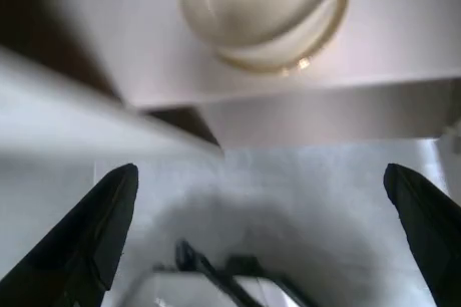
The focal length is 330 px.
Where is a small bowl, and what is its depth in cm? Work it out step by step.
Pixel: (266, 34)
Opposite edges: (198, 36), (331, 36)
Apparent size = 331 - 198 = 133 px
Real size ≈ 12.8 cm
Depth = focal length × real size / apparent size = 330 × 12.8 / 133 = 31.8 cm
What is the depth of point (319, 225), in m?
0.674
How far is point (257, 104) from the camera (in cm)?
58.9
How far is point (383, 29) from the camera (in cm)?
27.5
